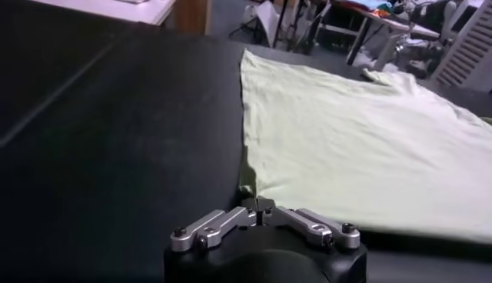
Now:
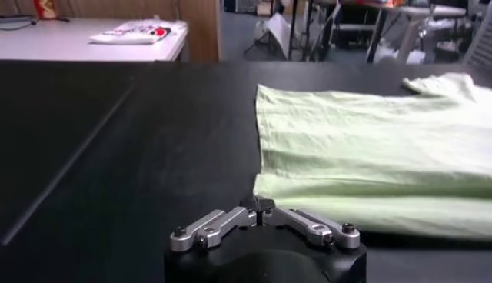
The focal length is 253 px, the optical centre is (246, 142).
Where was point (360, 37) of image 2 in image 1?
[344, 40]
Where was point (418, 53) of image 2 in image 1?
[392, 66]
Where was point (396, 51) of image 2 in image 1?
[373, 61]
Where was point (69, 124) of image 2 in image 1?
[37, 70]
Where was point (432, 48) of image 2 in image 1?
[405, 64]
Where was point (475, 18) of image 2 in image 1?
[446, 43]
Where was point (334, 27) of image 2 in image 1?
[321, 26]
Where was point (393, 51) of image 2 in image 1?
[371, 60]
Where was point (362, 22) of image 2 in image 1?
[347, 27]
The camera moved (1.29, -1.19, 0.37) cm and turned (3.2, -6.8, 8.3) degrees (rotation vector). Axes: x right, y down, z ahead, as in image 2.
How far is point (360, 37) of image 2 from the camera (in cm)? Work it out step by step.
Same point in image 1: (344, 40)
Lens distortion: small
With the camera's turn undone = (344, 40) rotated by (-3.2, 6.8, -8.3) degrees = (362, 36)
Disparity in x = 362 − 360 = 2 px, too small to triangulate
Estimated depth ≈ 380.6 cm
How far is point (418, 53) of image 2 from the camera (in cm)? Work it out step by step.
Same point in image 1: (392, 66)
Lens distortion: small
With the camera's turn undone = (392, 66) rotated by (-3.2, 6.8, -8.3) degrees = (419, 52)
Disparity in x = 419 − 418 = 1 px, too small to triangulate
Estimated depth ≈ 261.3 cm
